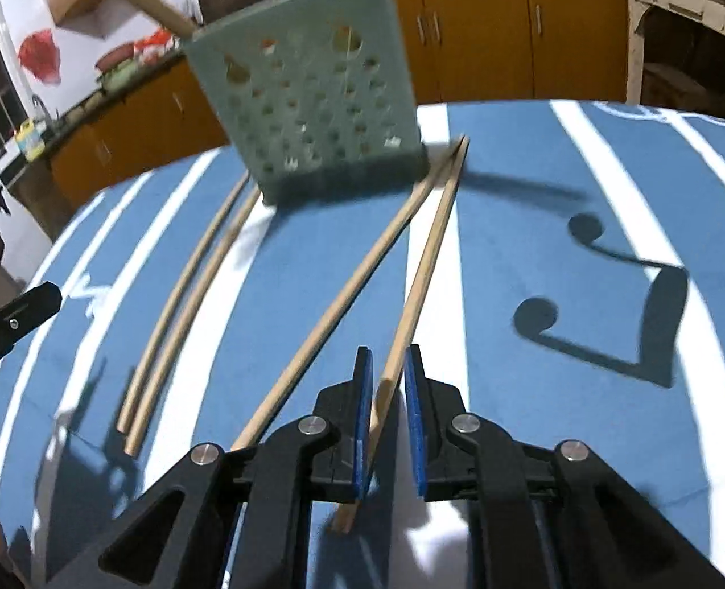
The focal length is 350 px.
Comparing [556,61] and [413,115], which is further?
[556,61]

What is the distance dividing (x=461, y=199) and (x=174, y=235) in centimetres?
24.6

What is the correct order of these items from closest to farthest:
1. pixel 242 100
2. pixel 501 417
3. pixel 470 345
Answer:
pixel 501 417, pixel 470 345, pixel 242 100

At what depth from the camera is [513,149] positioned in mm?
236

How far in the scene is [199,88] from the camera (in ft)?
4.191

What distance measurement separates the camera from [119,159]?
4.555 feet

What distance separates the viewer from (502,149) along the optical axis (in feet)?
0.783

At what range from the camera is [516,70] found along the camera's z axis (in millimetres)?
1053

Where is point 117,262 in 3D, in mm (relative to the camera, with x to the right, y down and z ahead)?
(-251, -27, 294)

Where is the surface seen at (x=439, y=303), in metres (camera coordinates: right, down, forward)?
(0.038, 0.005, 0.170)

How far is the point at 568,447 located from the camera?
6.1cm

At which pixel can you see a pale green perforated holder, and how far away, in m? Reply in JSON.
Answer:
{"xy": [320, 110], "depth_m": 0.198}

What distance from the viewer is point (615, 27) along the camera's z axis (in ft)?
2.486

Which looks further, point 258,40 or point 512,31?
point 512,31

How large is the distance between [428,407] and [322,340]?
95 mm

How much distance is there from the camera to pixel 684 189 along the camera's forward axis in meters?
0.166

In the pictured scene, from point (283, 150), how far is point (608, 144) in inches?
10.10

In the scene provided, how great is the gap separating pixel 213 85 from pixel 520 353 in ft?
0.767
